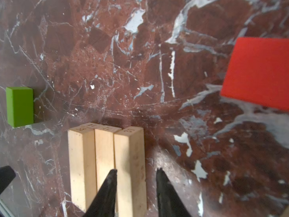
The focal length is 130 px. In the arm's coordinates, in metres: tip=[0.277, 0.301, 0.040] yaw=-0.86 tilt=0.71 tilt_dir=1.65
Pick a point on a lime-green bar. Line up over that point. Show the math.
Lime-green bar: at (20, 106)
Where the gripper would land: (152, 157)
Gap right in the image ≈ -0.233 m
Gap up in the image ≈ 0.031 m
Image right, in the arm's axes = (cos(yaw), sin(yaw)) = (cos(-0.86), sin(-0.86)) = (0.652, -0.758)
Image up, in the arm's axes = (-sin(yaw), cos(yaw)) = (0.758, 0.652)
Move = gap right × image right + gap up × image up = -0.233 × (0.652, -0.758) + 0.031 × (0.758, 0.652) = (-0.128, 0.197) m
Target = tip + move = (0.277, 0.301) + (-0.128, 0.197) = (0.149, 0.498) m
Length of the move = √((-0.128)² + 0.197²) = 0.235 m
Lined up before moving (within 0.02 m)? 0.235 ≥ 0.02, so no
